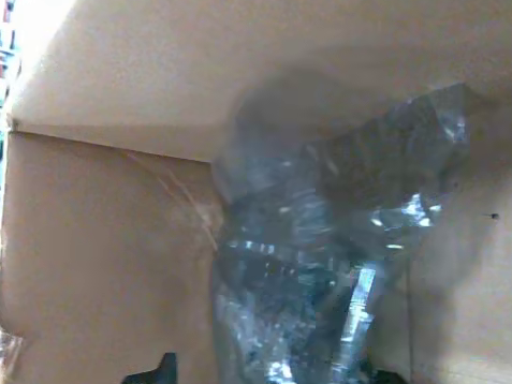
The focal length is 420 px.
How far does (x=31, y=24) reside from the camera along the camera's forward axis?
5241 mm

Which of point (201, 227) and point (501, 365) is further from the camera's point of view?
point (201, 227)

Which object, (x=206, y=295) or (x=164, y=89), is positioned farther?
(x=206, y=295)

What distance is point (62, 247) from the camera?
0.702 ft

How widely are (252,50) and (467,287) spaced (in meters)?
0.14

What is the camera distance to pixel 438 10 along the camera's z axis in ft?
0.40

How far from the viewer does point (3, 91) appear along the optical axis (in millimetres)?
5877

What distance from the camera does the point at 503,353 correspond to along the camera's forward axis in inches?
6.87

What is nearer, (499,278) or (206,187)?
(499,278)

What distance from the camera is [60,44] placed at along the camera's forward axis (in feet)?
0.44

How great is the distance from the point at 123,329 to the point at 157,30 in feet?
0.55

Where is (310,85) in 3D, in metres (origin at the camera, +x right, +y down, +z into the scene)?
(0.021, -0.042, 0.168)

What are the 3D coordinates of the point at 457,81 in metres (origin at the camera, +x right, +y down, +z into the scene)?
(0.077, -0.043, 0.165)

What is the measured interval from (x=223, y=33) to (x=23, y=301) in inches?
6.32

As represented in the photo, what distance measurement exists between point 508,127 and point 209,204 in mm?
171

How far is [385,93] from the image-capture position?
175 millimetres

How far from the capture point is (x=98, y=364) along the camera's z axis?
0.719 feet
